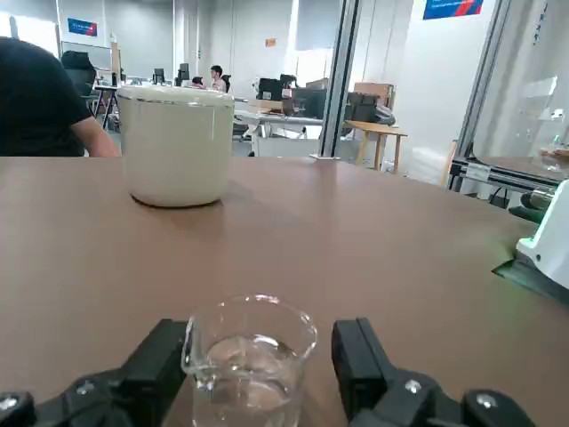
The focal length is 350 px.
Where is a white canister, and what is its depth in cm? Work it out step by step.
Position in the image: (176, 129)
Endpoints: (175, 87), (175, 206)
Span in the image = 206 - 87 = 119 px
Actual span: about 13.6 cm
Depth = focal length * actual span / span in the image = 350 * 13.6 / 119 = 40.0 cm
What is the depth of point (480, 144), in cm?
212.7
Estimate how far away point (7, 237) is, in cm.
30.4
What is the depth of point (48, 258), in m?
0.278
